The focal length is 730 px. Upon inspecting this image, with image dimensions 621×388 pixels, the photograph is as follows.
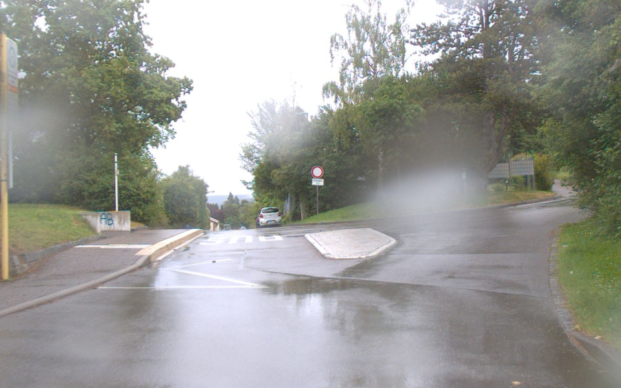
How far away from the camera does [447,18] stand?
117 feet

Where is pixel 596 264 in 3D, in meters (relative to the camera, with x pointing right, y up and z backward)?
(4.04, -0.96, -10.30)

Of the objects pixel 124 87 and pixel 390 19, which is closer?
pixel 124 87

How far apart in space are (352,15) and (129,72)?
1327 centimetres

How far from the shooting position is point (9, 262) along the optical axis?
11533 mm

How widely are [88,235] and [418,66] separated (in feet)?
79.5

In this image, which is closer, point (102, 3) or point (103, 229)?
point (103, 229)

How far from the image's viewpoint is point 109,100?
3092cm

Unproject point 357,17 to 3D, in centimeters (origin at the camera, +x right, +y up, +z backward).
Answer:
(238, 851, -3688)

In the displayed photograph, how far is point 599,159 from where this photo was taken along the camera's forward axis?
49.4 feet

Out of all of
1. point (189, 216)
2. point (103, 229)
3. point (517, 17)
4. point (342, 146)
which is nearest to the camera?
point (103, 229)

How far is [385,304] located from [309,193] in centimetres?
3235

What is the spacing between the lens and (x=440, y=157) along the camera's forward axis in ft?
136

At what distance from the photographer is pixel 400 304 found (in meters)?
8.74

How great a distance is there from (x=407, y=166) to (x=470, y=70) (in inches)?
234

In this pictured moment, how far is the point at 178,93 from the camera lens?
28861mm

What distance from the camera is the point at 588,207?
688 inches

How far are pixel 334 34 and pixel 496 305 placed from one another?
2962 centimetres

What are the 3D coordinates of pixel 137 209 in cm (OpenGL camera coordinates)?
(-636, -55, -2726)

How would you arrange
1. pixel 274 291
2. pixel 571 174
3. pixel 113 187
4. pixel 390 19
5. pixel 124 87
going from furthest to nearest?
pixel 390 19 → pixel 124 87 → pixel 113 187 → pixel 571 174 → pixel 274 291

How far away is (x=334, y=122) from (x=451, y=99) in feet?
19.5

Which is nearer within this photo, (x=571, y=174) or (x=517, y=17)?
(x=571, y=174)

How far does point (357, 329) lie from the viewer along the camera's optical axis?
731cm
